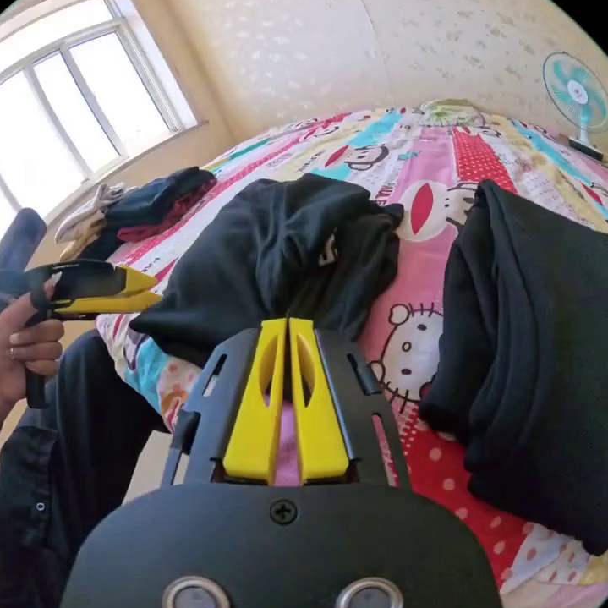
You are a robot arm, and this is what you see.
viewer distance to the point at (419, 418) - 0.127 m
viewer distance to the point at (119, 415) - 0.293 m
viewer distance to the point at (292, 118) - 1.394 m
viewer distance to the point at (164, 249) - 0.422 m
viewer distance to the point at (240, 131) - 1.621 m
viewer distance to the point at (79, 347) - 0.319 m
